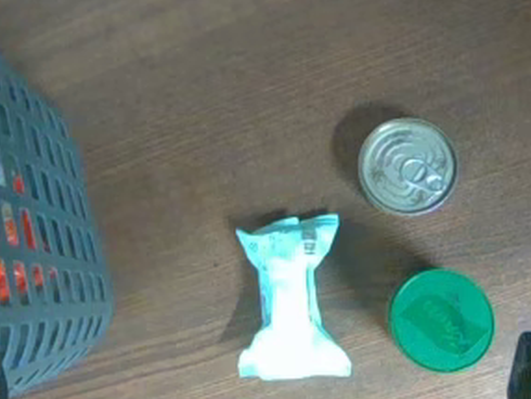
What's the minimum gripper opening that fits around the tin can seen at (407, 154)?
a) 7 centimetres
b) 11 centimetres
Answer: a
